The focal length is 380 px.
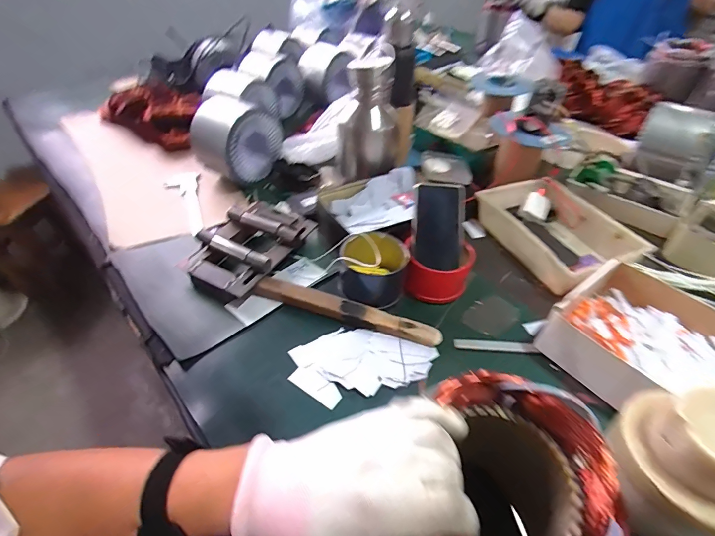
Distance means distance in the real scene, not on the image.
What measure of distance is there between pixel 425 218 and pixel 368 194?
15.7 cm

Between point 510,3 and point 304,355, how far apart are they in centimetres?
170.3

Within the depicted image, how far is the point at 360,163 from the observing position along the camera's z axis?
754mm

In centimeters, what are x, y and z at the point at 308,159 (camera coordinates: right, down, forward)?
(-10.8, -23.8, 83.1)

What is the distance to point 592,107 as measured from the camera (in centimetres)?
111.2

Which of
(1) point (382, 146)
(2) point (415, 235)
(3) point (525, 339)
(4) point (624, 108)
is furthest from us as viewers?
(4) point (624, 108)

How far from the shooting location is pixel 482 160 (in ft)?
2.781

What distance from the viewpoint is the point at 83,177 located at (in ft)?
2.944

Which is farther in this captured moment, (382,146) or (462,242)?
(382,146)

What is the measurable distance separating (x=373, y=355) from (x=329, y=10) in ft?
4.248

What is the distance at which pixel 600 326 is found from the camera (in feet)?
1.659

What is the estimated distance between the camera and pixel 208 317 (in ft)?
1.805

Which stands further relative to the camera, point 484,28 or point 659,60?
point 484,28

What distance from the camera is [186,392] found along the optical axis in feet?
1.514

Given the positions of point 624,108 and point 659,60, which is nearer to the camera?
point 624,108

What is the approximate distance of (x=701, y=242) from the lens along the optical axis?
0.619 m

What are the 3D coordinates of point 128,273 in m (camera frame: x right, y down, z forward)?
(-0.363, 0.008, 0.602)

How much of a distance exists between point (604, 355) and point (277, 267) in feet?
1.549

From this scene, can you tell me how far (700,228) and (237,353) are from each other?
2.453 feet

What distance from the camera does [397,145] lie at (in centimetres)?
76.5

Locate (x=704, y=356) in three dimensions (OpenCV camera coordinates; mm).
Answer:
(435, 110, 475)

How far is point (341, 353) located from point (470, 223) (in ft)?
1.268

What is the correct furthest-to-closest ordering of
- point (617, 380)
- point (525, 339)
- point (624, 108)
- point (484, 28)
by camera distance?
point (484, 28) → point (624, 108) → point (525, 339) → point (617, 380)
